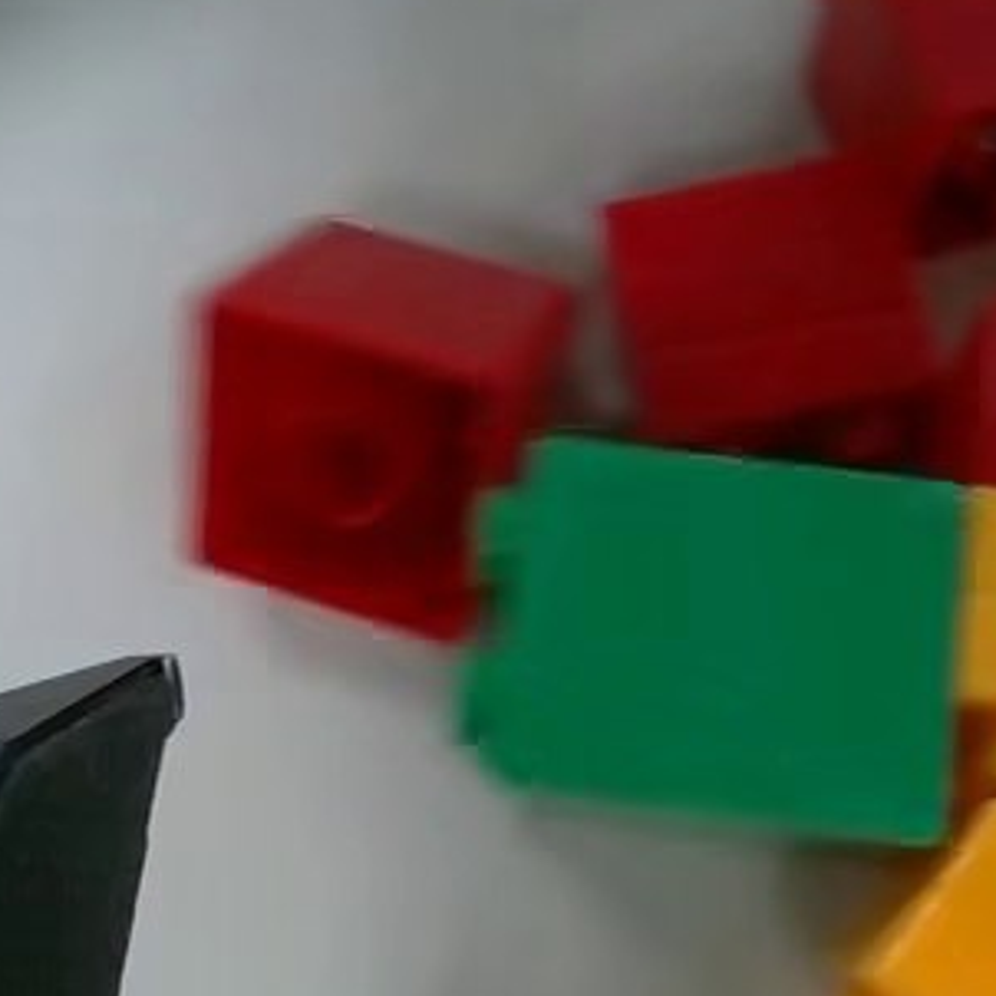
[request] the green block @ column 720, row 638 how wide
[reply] 40 mm
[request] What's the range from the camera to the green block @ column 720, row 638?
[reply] 112 mm
